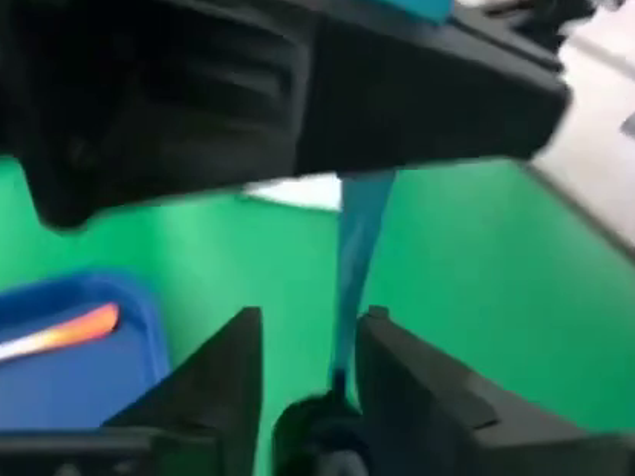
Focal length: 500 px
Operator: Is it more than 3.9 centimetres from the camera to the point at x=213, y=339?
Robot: yes
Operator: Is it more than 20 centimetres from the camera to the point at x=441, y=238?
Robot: yes
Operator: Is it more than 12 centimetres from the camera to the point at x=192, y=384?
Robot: no
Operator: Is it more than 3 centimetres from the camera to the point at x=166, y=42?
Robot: yes
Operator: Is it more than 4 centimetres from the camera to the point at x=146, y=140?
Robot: yes
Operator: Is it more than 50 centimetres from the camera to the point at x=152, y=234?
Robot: no
